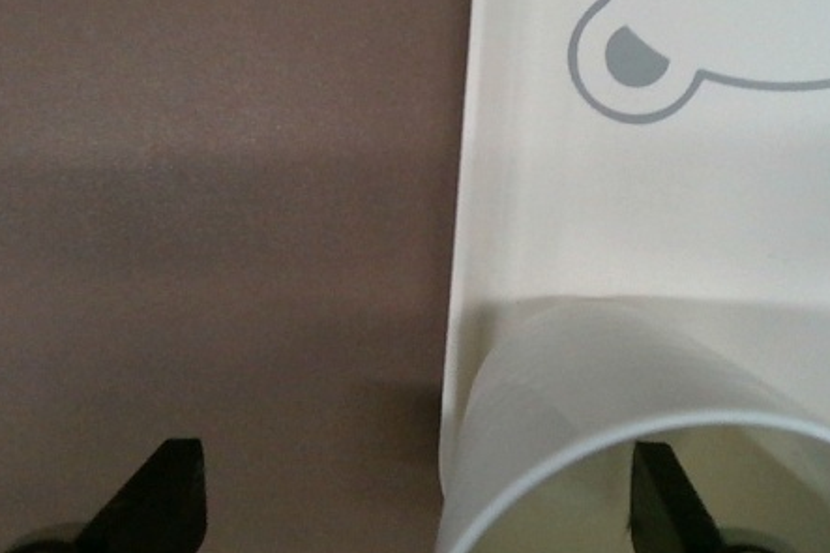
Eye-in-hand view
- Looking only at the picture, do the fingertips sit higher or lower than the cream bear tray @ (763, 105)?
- Lower
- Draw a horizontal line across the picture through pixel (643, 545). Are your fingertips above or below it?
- Above
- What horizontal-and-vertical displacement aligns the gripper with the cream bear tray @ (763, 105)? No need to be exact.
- Right by 80mm and up by 85mm
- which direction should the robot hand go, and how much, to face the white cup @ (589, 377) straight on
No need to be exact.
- Right by 36mm and up by 28mm
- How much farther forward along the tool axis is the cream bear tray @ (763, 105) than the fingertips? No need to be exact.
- 12mm
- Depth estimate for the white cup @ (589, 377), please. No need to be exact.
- 149mm
